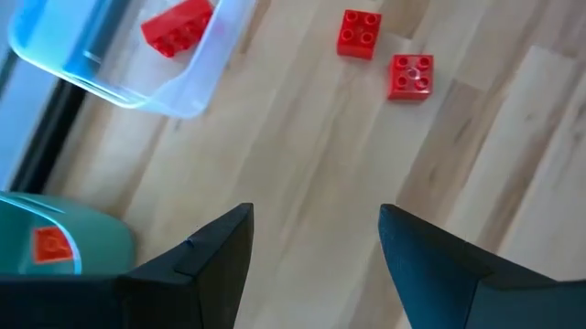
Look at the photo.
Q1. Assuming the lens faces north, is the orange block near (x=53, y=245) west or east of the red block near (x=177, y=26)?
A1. west

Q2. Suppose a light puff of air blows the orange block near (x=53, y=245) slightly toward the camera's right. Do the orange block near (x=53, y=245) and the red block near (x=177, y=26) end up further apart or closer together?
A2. closer together

